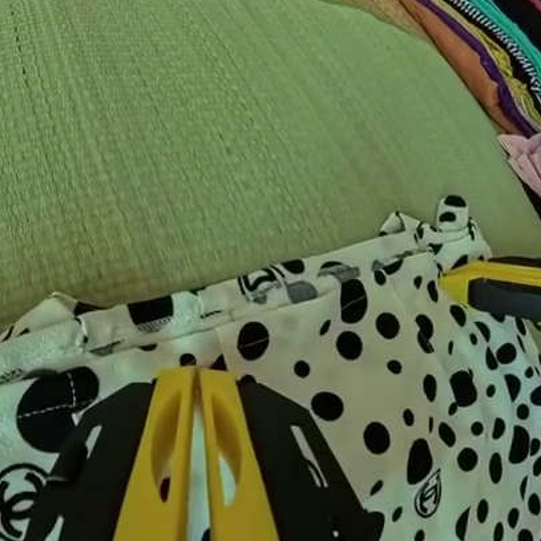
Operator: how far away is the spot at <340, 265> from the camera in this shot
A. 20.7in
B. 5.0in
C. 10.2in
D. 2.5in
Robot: C
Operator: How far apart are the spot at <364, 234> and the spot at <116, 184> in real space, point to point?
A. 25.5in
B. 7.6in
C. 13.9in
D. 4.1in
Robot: B
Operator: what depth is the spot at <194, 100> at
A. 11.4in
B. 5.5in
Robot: A
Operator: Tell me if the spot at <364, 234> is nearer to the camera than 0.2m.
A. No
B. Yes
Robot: A
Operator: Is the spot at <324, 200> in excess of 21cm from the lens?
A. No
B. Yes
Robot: B
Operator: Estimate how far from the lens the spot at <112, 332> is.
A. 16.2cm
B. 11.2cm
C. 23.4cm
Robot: A
